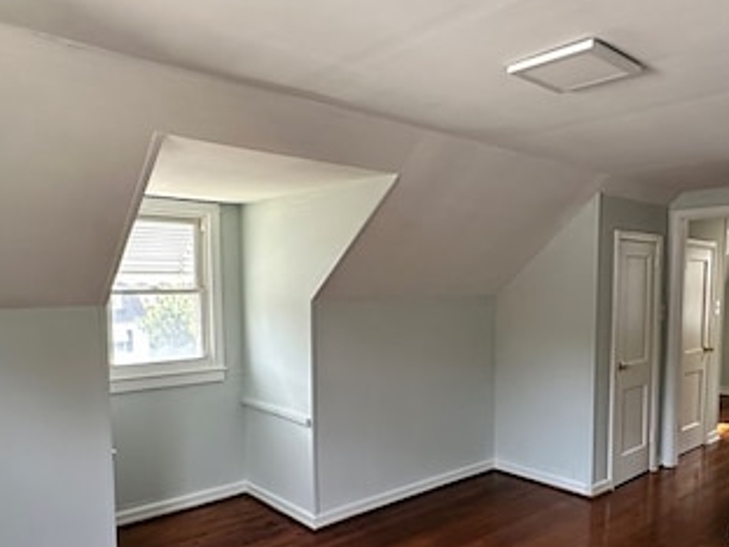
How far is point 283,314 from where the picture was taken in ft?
13.2

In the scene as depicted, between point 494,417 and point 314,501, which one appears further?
point 494,417

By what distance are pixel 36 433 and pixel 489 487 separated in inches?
121

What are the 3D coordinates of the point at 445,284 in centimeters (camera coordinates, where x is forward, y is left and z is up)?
(435, -59, -10)

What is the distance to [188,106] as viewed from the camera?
2383 mm

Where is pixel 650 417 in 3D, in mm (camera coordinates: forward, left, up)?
(4719, -2340, -1184)

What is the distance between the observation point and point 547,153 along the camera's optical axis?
11.3 ft

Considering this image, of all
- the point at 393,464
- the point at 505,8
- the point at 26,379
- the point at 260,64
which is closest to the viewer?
the point at 505,8

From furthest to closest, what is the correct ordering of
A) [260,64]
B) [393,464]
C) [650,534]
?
[393,464] → [650,534] → [260,64]

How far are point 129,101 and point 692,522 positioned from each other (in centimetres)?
395

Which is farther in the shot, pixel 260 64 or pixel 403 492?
pixel 403 492

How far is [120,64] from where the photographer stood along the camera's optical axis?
2149mm

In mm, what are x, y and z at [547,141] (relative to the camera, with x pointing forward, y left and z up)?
(3181, -964, 667)

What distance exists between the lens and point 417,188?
131 inches

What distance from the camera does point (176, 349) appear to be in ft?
14.0

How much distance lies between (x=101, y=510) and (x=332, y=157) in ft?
6.86

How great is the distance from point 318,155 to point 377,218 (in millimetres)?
605

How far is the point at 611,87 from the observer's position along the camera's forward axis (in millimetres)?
2302

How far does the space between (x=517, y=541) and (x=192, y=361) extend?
2482 millimetres

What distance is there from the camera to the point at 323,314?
3.85m

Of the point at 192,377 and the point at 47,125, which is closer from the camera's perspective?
the point at 47,125

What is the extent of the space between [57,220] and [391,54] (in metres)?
1.52

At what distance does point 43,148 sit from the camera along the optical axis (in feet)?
7.56
